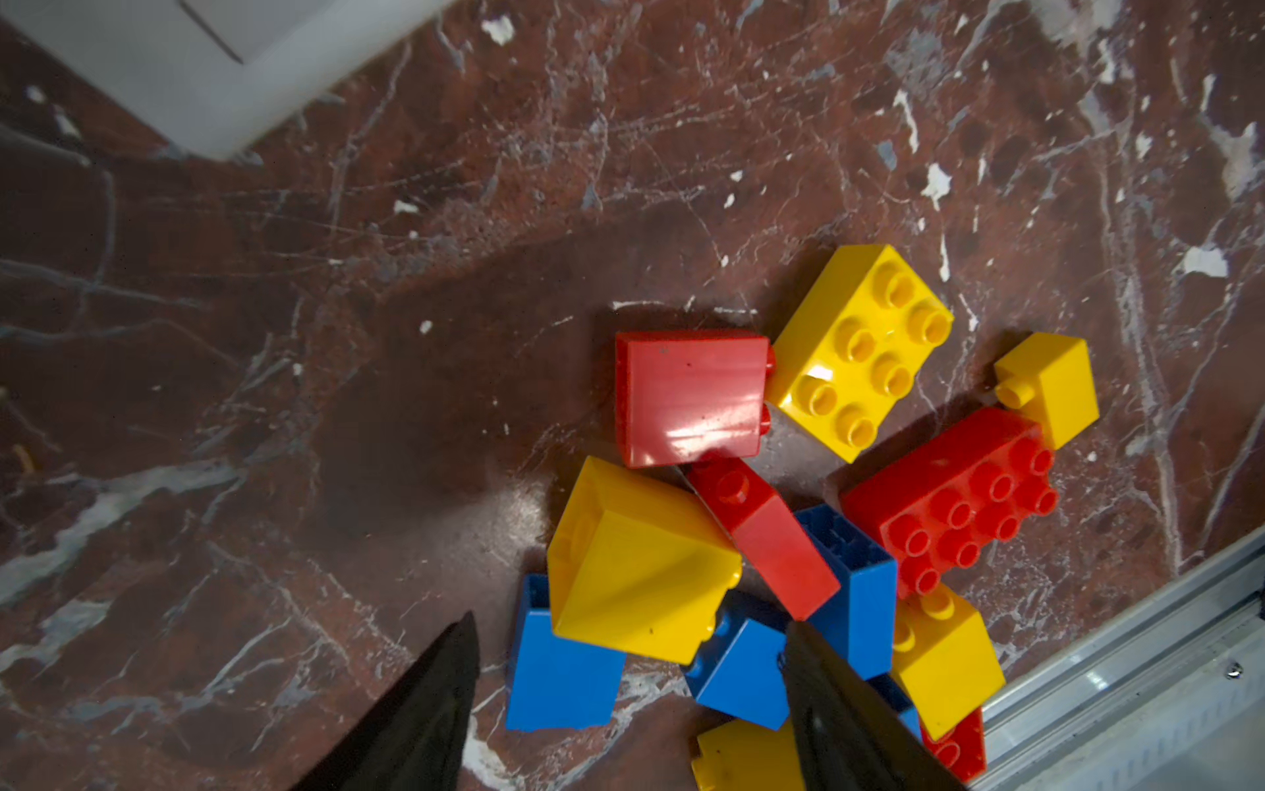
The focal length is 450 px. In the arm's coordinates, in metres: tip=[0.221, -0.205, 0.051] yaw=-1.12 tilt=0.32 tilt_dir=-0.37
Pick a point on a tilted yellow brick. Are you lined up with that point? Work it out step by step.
Tilted yellow brick: at (638, 562)
Spot straight below the gripper: (612, 605)
Gap right in the image ≈ 0.006 m
Gap up in the image ≈ 0.009 m
Image right, in the arm's axes = (cos(yaw), sin(yaw)) = (cos(-1.12), sin(-1.12)) = (0.436, -0.900)
Image up, in the arm's axes = (-sin(yaw), cos(yaw)) = (0.900, 0.436)
Move = gap right * image right + gap up * image up = 0.006 * (0.436, -0.900) + 0.009 * (0.900, 0.436) = (0.011, -0.001) m
Target = tip + move = (0.221, -0.205) + (0.011, -0.001) = (0.232, -0.206) m
Length of the move = sqrt(0.011^2 + (-0.001)^2) = 0.011 m
Lined up (within 0.02 m)? 0.011 < 0.02, so yes
